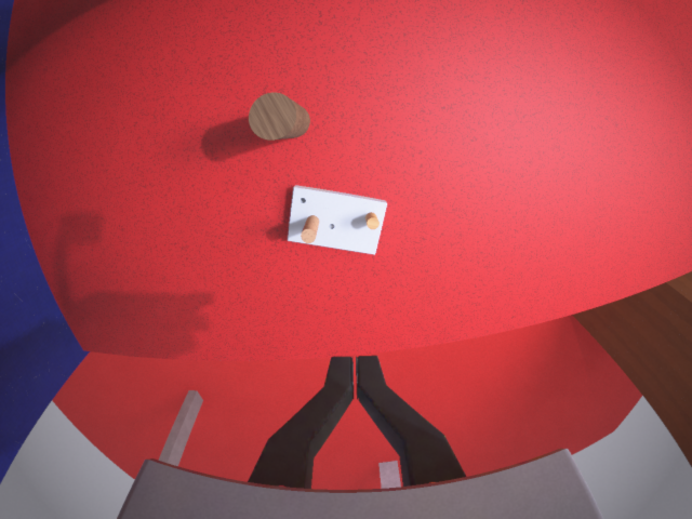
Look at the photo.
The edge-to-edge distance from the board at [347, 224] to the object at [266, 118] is 0.043 metres.
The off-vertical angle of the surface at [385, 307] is 90°.
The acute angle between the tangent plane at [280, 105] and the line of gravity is 90°.
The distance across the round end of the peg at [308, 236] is 0.012 metres.
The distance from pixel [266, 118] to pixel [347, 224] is 0.126 metres.
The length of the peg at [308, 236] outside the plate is 0.039 metres.
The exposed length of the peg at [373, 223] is 0.017 metres.
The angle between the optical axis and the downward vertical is 25°.
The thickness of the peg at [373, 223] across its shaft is 0.011 metres.
